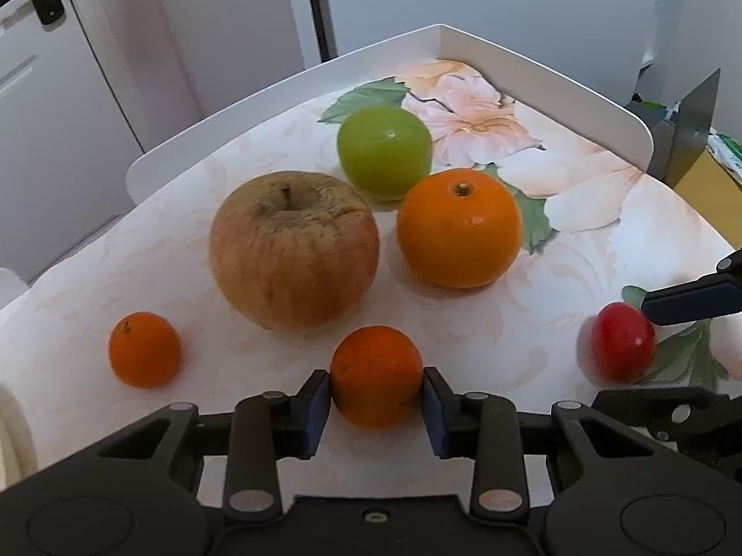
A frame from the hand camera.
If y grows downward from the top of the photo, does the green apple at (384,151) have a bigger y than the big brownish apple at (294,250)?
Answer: No.
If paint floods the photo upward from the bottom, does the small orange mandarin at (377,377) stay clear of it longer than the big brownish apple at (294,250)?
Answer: No.
